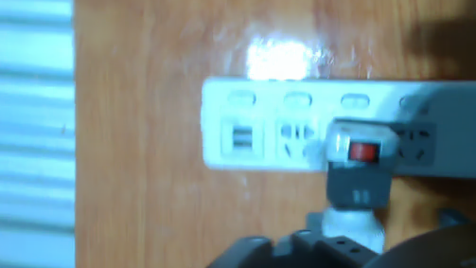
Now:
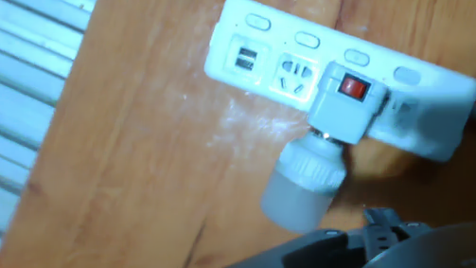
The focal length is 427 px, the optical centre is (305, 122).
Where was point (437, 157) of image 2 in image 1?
[475, 174]
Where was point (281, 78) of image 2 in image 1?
[284, 145]
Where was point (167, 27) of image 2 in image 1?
[155, 125]
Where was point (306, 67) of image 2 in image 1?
[306, 127]
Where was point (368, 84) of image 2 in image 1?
[378, 144]
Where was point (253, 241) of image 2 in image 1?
out of view
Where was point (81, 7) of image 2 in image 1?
[64, 128]
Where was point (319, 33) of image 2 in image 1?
[308, 88]
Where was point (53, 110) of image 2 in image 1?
[74, 240]
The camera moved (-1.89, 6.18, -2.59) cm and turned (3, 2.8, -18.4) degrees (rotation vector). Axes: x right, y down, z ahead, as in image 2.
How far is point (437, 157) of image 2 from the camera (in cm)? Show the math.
Same point in image 1: (475, 174)
Lens distortion: small
Without the rotation = (475, 174) rotated by (-3, -2.8, 18.4) degrees = (425, 243)
Parallax in y = 243 - 157 = 86 px
Pixels from centre = 243 - 122 = 121 px
Depth = (focal length * move down - pixels from centre * move ahead) / parallax = (427 * 6.18 - 121 * (-2.59)) / 86 = (2638.86 - (-313.39)) / 86 = 2952.25 / 86 = 34.3 cm
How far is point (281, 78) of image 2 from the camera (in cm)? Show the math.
Same point in image 1: (284, 145)
Lens distortion: small
Without the rotation = (284, 145) rotated by (-3, -2.8, 18.4) degrees = (253, 156)
Parallax in y = 156 - 78 = 78 px
Pixels from centre = 156 - 122 = 34 px
Depth = (focal length * move down - pixels from centre * move ahead) / parallax = (427 * 6.18 - 34 * (-2.59)) / 78 = (2638.86 - (-88.06)) / 78 = 2726.92 / 78 = 35.0 cm
